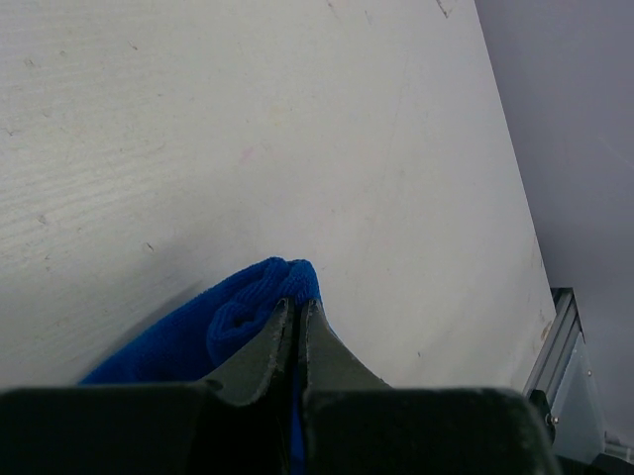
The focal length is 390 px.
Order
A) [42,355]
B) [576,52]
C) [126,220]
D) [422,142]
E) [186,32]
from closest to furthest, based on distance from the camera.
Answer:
[42,355], [126,220], [186,32], [422,142], [576,52]

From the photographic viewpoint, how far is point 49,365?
0.146 metres

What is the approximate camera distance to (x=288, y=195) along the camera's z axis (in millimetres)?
233

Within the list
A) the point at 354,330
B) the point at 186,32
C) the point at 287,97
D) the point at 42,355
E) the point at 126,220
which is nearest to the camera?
the point at 42,355

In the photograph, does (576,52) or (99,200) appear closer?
(99,200)

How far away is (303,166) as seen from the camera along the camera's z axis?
24.3 centimetres

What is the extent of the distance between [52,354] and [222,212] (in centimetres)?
9.5

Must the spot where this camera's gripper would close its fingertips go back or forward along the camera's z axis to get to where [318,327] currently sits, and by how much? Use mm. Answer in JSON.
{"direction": "back", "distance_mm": 38}

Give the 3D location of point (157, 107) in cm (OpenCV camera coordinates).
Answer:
(-7.9, -6.4, 18.3)

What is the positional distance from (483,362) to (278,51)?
340mm

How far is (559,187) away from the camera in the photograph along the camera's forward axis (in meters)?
0.518

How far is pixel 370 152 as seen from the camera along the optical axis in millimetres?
289

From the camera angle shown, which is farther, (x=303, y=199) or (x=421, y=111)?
(x=421, y=111)

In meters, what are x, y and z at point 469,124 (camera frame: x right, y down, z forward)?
(0.154, -0.123, 0.407)

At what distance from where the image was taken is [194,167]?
0.193 metres

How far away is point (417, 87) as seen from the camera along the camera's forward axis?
342 mm

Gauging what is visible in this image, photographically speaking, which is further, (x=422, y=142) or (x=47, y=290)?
(x=422, y=142)

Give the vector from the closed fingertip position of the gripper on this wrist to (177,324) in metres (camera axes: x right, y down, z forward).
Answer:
(-0.051, 0.010, 0.008)

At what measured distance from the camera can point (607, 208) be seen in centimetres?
49.4

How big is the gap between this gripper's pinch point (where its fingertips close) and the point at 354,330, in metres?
0.122

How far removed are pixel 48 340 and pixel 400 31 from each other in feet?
1.099

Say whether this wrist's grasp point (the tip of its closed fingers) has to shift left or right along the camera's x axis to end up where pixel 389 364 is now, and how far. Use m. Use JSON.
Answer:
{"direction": "right", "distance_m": 0.057}

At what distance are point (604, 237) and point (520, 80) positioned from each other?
238 mm

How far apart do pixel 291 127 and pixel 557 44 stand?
1.303 ft

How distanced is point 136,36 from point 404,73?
8.79 inches

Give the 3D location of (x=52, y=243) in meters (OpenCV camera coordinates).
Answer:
(-0.106, 0.001, 0.150)

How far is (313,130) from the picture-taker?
0.251 m
